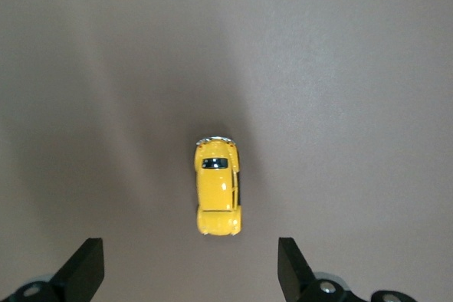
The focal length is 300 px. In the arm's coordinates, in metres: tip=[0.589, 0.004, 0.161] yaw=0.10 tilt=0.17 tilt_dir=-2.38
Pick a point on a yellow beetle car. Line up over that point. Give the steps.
Yellow beetle car: pixel (217, 166)
Where the gripper would land: (217, 169)
Gap right in the picture ≈ 0.000 m
Gap up in the picture ≈ 0.003 m
Picture right, in the arm's axes = (cos(yaw), sin(yaw)) = (cos(0.10), sin(0.10)) = (0.995, 0.100)
Picture up, in the arm's axes = (-sin(yaw), cos(yaw)) = (-0.100, 0.995)
Move = gap right × picture right + gap up × picture up = 0.000 × (0.995, 0.100) + 0.003 × (-0.100, 0.995) = (0.000, 0.003) m
Target = tip + move = (0.589, 0.004) + (0.000, 0.003) = (0.589, 0.007) m
Distance to move = √(0.000² + 0.003²) = 0.003 m
Already lined up (within 0.02 m)? 0.003 < 0.02, so yes
